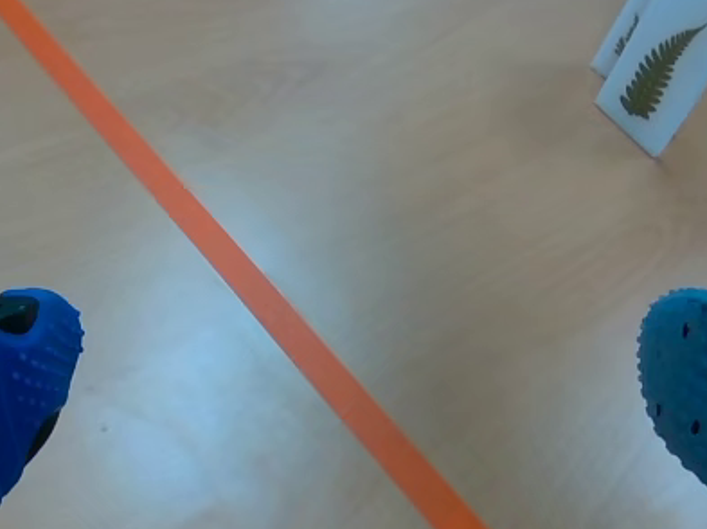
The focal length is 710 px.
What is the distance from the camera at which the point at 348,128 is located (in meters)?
0.443

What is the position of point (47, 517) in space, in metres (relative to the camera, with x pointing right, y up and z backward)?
(-0.121, -0.100, -0.269)

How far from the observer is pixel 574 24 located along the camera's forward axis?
1.865 feet

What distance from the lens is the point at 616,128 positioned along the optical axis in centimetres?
49.8

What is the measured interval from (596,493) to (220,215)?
0.232 m

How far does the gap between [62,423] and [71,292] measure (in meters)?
0.069

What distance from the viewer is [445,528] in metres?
0.302

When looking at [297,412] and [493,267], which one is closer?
[297,412]

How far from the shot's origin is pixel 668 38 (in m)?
0.466

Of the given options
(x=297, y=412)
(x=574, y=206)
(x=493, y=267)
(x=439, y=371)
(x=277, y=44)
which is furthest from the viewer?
(x=277, y=44)

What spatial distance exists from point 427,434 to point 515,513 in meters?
0.051

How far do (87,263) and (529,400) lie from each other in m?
0.228

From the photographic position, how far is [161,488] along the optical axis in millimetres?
286

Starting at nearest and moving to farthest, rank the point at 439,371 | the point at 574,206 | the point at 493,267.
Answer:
the point at 439,371
the point at 493,267
the point at 574,206

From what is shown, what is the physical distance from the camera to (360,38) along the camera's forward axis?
50.3 cm

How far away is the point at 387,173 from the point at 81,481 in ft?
0.796

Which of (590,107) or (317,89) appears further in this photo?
(590,107)

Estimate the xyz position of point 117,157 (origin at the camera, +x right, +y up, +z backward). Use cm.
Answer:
(-13.2, 6.0, -39.0)

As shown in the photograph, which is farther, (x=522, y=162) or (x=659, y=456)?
(x=522, y=162)

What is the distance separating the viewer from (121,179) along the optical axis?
38.2 centimetres

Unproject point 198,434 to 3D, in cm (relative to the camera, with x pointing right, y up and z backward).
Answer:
(-6.8, -7.4, -30.3)

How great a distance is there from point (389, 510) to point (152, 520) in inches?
3.92

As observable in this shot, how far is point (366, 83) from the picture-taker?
18.63 inches
